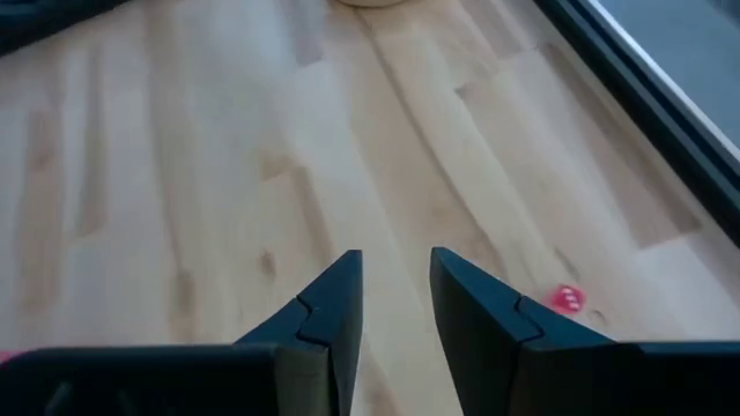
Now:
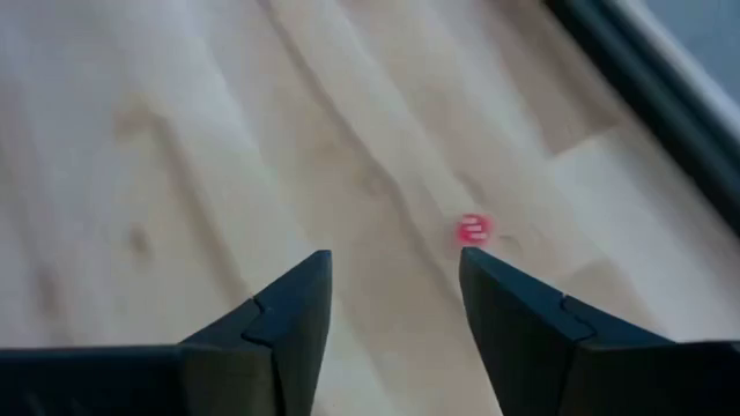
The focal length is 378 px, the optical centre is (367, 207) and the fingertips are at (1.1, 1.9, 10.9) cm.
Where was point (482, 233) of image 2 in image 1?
[575, 303]
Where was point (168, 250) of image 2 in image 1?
[292, 276]
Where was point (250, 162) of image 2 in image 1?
[373, 214]
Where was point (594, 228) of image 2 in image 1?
[681, 318]
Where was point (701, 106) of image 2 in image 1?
out of view
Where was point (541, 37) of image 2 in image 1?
[633, 148]
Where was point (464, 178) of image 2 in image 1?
[560, 255]
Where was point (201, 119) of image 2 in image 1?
[334, 173]
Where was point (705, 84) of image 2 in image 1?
out of view
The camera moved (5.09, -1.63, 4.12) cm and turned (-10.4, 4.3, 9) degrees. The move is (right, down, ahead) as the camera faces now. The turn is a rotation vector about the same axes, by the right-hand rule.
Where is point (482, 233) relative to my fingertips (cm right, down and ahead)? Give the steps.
Same point in image 1: (575, 303)
Lens distortion: small
Without the rotation = (575, 303) rotated by (10.4, -4.3, -9) degrees = (542, 201)
Shift in x = 542 - 482 = 60 px
Pixels from centre = 542 - 367 = 175 px
Depth = (focal length * move right - pixels from centre * move ahead) / shift = (378 * 5.09 - 175 * 4.12) / 60 = (1924.02 - 721) / 60 = 1203.02 / 60 = 20.1 cm
Right of the camera = (x - centre x) * depth / focal length = (482 - 367) * 20.1 / 378 = 6.1 cm
Down from the camera = (y - centre y) * depth / focal length = (233 - 207) * 20.1 / 378 = 1.4 cm
Offset = (right, down, depth) - fingertips = (6.1, 1.4, 20.1) - (1.1, 1.9, 10.9) = (5.0, -0.5, 9.2) cm
Between the fingers? no
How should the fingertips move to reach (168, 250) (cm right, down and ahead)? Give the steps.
Same point in image 1: (292, 276)
Lens distortion: small
Without the rotation = (292, 276) rotated by (10.4, -4.3, -9) degrees = (270, 220)
Shift in x = 270 - 168 = 102 px
Pixels from centre = 270 - 367 = -97 px
Depth = (focal length * move right - pixels from centre * move ahead) / shift = (378 * 5.09 - (-97) * 4.12) / 102 = (1924.02 - (-399.64)) / 102 = 2323.66 / 102 = 22.8 cm
Right of the camera ~ -12.2 cm
Down from the camera ~ 2.6 cm
Offset = (right, down, depth) - fingertips = (-12.2, 2.6, 22.8) - (1.1, 1.9, 10.9) = (-13.3, 0.7, 11.9) cm
Between the fingers? no
